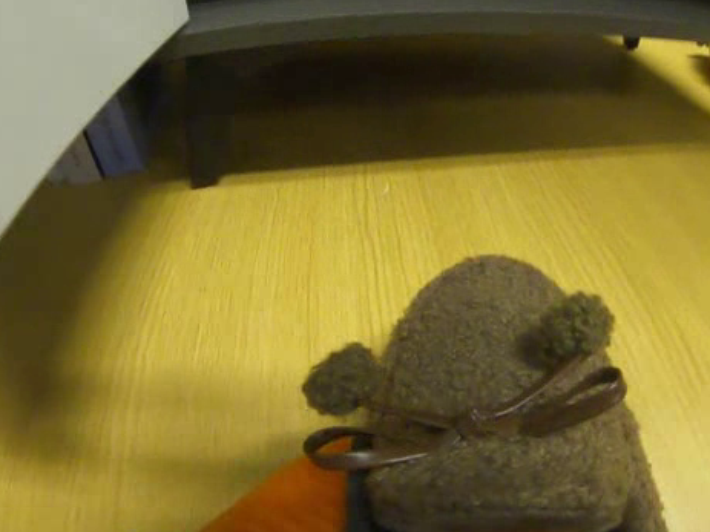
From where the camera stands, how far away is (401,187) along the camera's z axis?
328 mm

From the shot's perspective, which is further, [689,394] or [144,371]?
[144,371]

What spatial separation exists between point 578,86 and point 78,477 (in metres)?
0.529

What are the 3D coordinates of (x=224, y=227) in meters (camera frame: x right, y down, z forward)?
(-0.086, -0.027, 0.314)

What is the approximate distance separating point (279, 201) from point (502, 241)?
0.150m

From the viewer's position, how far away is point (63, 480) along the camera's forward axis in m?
0.193

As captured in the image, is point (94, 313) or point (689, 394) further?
point (94, 313)

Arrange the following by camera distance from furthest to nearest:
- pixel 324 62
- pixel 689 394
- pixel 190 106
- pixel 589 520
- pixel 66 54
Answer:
pixel 324 62 > pixel 190 106 > pixel 689 394 > pixel 66 54 > pixel 589 520

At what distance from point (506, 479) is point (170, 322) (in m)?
0.212

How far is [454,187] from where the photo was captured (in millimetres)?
325

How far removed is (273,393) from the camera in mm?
229

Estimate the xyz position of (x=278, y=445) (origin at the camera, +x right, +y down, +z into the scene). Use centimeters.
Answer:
(-3.5, 9.3, 20.9)

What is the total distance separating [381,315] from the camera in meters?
0.257

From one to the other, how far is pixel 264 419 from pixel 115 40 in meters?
0.202

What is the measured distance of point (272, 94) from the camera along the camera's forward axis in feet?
1.432

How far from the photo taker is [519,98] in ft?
1.324

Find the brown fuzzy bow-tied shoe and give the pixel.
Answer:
[497, 400]

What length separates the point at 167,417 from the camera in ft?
0.723
